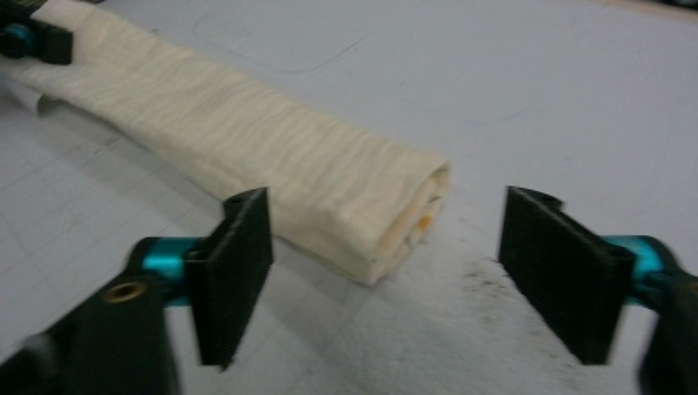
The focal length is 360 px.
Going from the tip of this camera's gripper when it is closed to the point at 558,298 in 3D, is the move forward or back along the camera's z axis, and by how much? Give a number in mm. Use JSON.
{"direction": "back", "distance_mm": 33}

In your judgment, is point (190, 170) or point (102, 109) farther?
point (102, 109)

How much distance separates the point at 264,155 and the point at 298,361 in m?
0.089

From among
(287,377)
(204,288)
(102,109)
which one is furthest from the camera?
(102,109)

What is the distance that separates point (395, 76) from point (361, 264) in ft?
0.510

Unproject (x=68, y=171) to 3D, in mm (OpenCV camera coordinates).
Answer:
(-160, -14, 202)

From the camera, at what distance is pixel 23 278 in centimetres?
15.9

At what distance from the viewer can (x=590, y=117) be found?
8.20 inches

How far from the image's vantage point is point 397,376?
0.415 feet

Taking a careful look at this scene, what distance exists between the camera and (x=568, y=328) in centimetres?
7.6

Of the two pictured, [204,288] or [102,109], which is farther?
[102,109]

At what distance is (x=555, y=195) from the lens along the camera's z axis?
174 mm

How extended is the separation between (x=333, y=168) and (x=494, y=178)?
3.35 inches

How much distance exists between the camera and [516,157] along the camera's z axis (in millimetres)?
191

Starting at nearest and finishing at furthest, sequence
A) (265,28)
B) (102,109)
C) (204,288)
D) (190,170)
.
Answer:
(204,288), (190,170), (102,109), (265,28)

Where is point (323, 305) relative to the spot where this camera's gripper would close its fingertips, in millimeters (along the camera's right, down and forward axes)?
(-19, 37, 32)

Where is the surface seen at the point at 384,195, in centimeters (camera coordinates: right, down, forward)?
(1.4, -0.1, 14.5)

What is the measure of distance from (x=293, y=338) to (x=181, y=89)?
0.510 ft

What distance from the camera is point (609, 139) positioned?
19.6 centimetres

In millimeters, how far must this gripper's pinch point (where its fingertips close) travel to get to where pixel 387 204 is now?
31

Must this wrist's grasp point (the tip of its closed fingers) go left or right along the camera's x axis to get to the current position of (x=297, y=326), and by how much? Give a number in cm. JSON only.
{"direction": "left", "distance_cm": 2.9}

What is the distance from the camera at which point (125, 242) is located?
0.169m

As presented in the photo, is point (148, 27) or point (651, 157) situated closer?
point (651, 157)

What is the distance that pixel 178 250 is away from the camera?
0.230ft

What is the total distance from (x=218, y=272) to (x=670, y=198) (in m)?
0.206

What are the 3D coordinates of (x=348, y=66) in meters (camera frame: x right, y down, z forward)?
(0.000, -0.093, 0.256)

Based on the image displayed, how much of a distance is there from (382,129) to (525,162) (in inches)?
3.14
